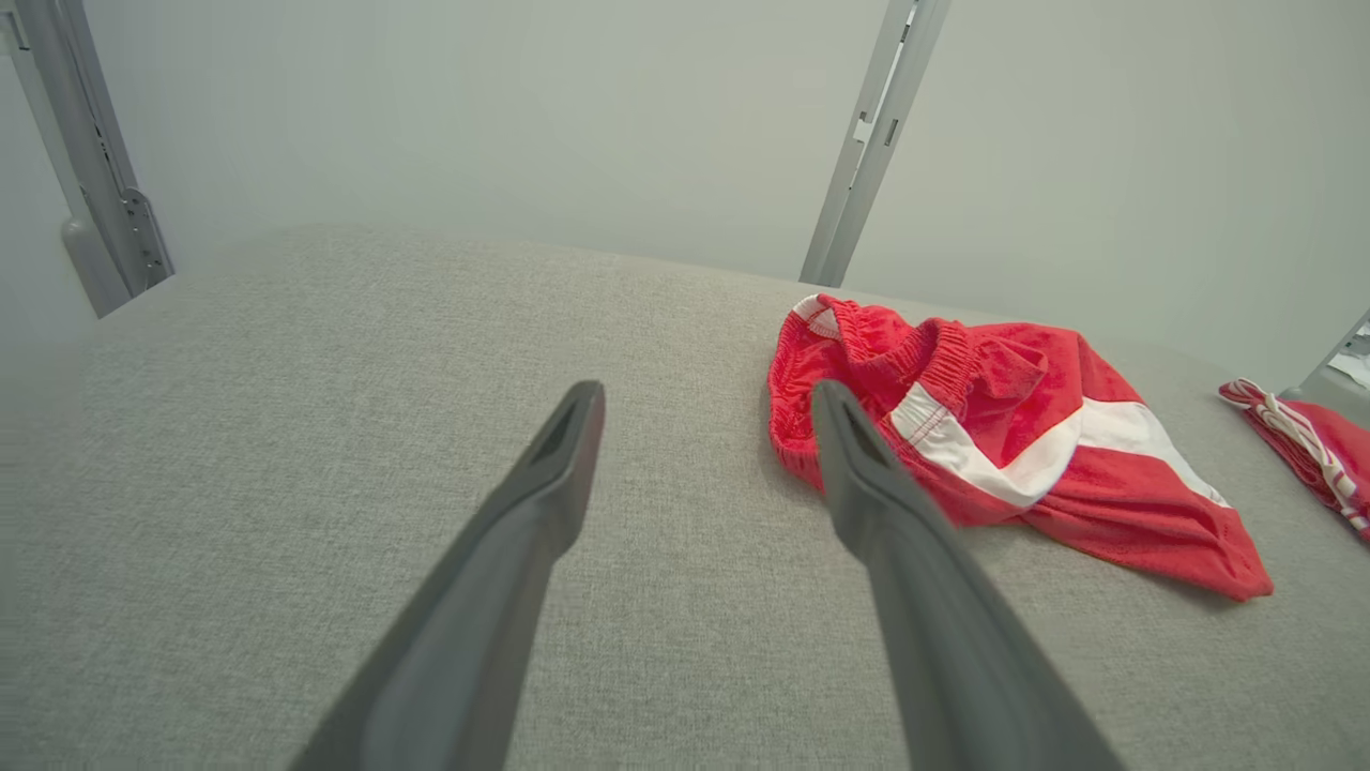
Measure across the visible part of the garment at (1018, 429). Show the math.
Physical span ≈ 26.1 cm
Opposite edges: (772, 363), (1200, 478)
Apparent span = sqrt((1200 - 772)^2 + (478 - 363)^2) = 443 px
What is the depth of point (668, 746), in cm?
17.7
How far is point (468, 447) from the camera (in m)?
0.25
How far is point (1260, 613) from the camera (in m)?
0.26
